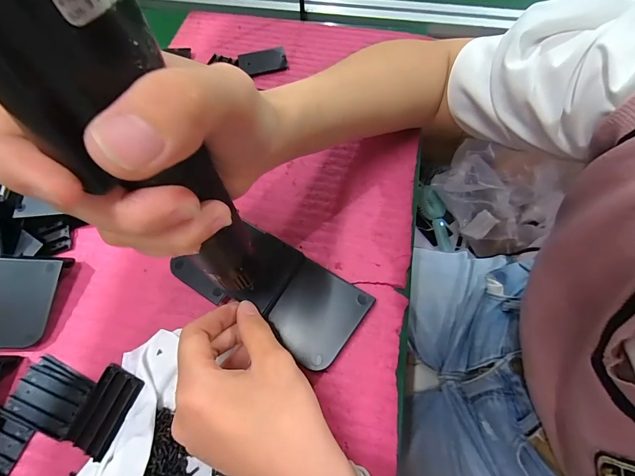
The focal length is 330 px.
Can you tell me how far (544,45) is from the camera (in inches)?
8.88

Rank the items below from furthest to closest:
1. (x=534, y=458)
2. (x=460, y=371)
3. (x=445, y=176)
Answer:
(x=445, y=176)
(x=460, y=371)
(x=534, y=458)

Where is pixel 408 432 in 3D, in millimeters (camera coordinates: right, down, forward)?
(126, 269, 469)

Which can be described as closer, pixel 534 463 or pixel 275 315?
pixel 275 315

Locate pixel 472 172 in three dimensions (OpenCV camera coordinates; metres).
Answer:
(0.358, -0.154, 0.754)

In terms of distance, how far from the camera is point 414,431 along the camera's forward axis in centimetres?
46.8

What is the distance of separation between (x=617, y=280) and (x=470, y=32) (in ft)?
1.149

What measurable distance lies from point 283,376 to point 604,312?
21.3 centimetres

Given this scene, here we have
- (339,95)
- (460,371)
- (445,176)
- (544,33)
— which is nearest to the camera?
(339,95)

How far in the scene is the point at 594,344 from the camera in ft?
0.738

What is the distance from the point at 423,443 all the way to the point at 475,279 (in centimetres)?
23.6

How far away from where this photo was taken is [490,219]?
2.578 ft

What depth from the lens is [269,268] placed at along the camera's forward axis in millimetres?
259

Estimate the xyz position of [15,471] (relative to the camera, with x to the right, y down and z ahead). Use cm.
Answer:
(-21.5, 16.6, 24.1)

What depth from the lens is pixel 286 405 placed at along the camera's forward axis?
0.599 feet

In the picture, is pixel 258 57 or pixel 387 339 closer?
pixel 387 339

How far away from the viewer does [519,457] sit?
0.352m

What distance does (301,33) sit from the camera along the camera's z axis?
0.400 m

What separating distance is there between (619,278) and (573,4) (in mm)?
186

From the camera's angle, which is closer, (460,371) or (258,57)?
(258,57)

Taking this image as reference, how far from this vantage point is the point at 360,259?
290 mm

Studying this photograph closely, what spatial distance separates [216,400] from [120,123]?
5.76 inches

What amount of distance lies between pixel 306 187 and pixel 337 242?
65 millimetres
